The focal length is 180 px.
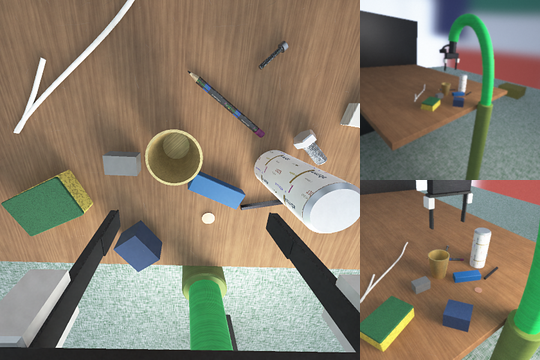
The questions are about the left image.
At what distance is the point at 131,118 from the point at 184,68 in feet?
0.321

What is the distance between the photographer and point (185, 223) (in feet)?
1.085

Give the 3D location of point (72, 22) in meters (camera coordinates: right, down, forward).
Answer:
(-0.131, -0.192, 0.224)

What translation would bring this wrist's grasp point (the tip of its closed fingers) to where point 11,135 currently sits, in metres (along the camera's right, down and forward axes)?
(-0.263, -0.093, 0.154)

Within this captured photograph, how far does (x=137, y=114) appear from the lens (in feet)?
0.862

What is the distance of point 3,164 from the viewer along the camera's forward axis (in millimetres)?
295

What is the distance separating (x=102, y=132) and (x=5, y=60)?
14.5 centimetres

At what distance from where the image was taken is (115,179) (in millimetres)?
300

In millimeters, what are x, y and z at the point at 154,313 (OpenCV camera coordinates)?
(-243, 1247, 1719)

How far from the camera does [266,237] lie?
33.9 cm

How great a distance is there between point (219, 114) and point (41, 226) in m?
0.325

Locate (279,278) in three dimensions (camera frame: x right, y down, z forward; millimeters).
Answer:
(823, 813, 1524)

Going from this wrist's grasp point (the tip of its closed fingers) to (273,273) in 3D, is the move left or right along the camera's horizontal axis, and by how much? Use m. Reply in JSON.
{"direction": "right", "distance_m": 0.757}

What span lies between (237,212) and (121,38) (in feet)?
0.997

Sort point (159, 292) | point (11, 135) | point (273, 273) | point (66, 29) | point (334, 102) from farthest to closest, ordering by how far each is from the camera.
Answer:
point (159, 292), point (273, 273), point (11, 135), point (334, 102), point (66, 29)

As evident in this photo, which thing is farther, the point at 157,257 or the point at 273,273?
the point at 273,273

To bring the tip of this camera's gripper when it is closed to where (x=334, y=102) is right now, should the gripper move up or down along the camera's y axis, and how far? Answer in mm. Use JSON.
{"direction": "up", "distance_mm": 133}

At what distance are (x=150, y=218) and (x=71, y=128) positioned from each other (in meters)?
0.188

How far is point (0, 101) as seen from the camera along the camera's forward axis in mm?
259

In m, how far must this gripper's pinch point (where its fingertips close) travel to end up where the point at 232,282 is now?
1.714

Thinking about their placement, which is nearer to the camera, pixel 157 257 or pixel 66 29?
pixel 66 29

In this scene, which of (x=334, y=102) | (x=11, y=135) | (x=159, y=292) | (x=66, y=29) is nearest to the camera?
(x=66, y=29)

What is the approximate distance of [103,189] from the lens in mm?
308

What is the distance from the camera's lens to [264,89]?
248 millimetres

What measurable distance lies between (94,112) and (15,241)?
0.993 ft

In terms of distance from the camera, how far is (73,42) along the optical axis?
232 millimetres

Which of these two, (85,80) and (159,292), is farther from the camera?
(159,292)
